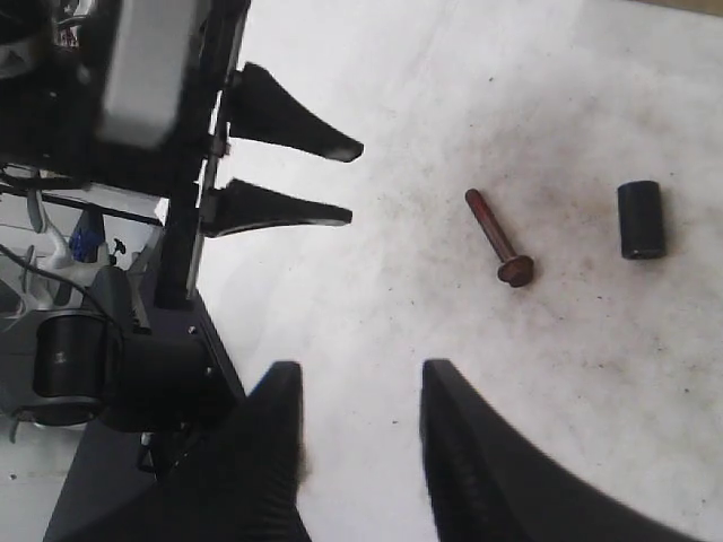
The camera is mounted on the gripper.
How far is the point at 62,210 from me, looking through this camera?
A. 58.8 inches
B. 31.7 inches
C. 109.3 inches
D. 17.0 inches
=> C
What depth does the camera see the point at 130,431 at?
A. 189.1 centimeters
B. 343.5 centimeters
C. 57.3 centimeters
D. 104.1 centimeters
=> C
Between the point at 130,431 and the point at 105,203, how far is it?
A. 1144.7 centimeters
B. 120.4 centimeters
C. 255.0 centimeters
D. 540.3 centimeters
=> C
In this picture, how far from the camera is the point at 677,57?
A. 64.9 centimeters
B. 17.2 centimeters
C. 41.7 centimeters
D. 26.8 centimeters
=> D
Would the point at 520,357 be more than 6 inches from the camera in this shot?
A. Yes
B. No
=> A
